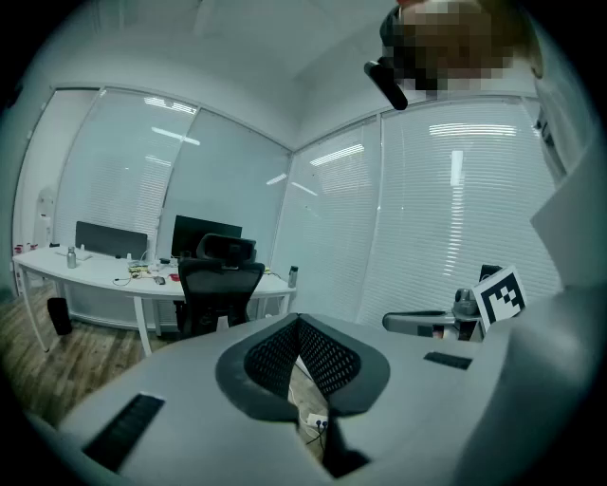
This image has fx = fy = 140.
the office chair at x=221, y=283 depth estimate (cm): 79
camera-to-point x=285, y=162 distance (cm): 176
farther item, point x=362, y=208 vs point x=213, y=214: point x=213, y=214
